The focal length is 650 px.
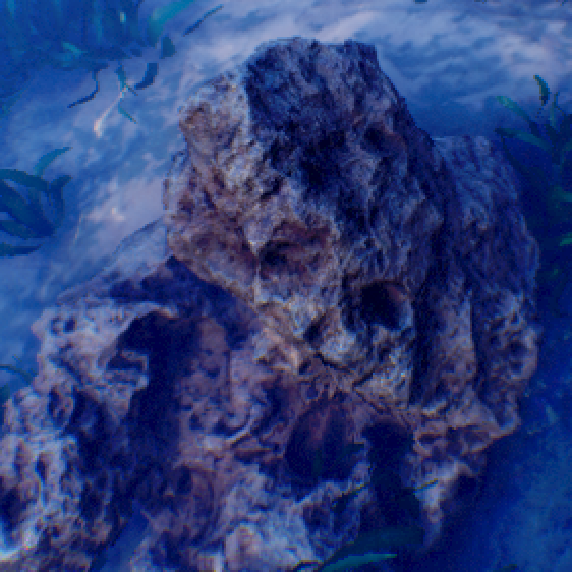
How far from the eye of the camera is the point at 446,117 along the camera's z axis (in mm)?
4840

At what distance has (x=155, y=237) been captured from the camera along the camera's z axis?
4.42 metres

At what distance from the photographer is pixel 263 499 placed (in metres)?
4.15

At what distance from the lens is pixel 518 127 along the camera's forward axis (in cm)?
466

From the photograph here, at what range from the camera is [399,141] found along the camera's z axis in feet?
10.4

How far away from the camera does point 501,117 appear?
474 cm

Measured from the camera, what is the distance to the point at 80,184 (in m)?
6.16

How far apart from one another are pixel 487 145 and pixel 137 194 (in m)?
3.14

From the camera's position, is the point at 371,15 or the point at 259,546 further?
the point at 371,15

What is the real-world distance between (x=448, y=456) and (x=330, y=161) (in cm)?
199

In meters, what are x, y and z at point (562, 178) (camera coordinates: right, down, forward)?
(1.96, -0.77, 4.42)

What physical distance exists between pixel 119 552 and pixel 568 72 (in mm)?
4806

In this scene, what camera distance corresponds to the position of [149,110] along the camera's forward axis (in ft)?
20.2

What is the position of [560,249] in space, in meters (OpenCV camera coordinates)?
(1.84, -0.27, 4.29)

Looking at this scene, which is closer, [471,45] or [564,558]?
[564,558]

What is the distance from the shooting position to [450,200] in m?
3.47

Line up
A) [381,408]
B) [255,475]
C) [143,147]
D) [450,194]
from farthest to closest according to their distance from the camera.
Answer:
1. [143,147]
2. [255,475]
3. [381,408]
4. [450,194]

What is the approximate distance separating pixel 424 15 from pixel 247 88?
3430 mm

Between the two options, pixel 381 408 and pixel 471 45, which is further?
pixel 471 45

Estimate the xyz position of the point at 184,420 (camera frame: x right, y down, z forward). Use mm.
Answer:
(-614, 770, 4359)

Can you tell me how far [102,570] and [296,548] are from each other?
1750mm

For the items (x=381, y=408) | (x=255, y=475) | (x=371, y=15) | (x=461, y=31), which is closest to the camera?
(x=381, y=408)

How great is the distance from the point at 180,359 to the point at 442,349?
176cm
